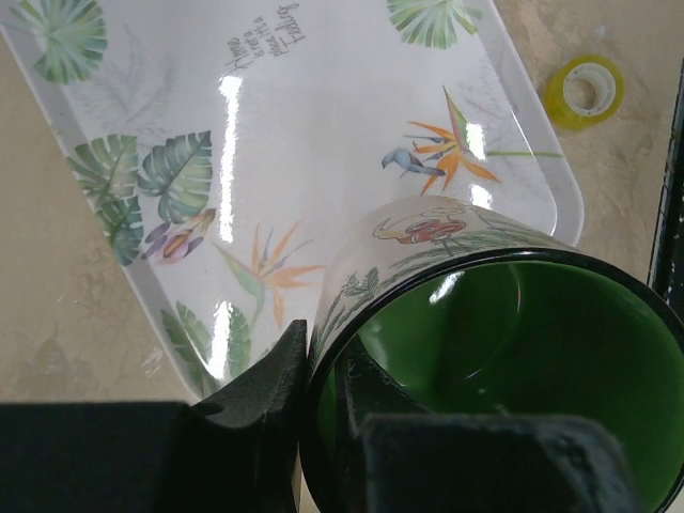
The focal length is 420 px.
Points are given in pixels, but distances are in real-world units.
Tell me how far it is between the spot at (293, 146) and the spot at (259, 354). Answer in a sentence.
=> The straight-line distance between the spot at (293, 146) and the spot at (259, 354) is 152 mm.
How do the spot at (158, 390) and the spot at (633, 393) compare, which is closer to the camera? Answer in a sentence.
=> For the spot at (158, 390) versus the spot at (633, 393), closer to the camera is the spot at (633, 393).
Depth of the spot at (36, 98) from the viewer? Use a full sentence.
=> The distance between the camera and the spot at (36, 98) comes out to 290 mm.
Which is nearer to us in this shot, the spot at (548, 311) or the spot at (544, 437)? Answer in a sentence.
=> Comparing how far the spot at (548, 311) and the spot at (544, 437) are from the camera, the nearer is the spot at (544, 437).
Depth of the spot at (259, 354) from the viewer? Answer in a sentence.
=> The estimated depth of the spot at (259, 354) from the camera is 304 mm.
Between the spot at (158, 390) and the spot at (36, 98), what's the distance? Answer in a sentence.
=> The straight-line distance between the spot at (158, 390) and the spot at (36, 98) is 227 mm.
What's the camera depth reading for the spot at (293, 146)? Tell me briefly.
=> The scene depth at the spot at (293, 146) is 294 mm.
What's the distance between the spot at (633, 393) and the spot at (548, 311)? Answer in a sentence.
=> The actual distance between the spot at (633, 393) and the spot at (548, 311) is close to 49 mm.
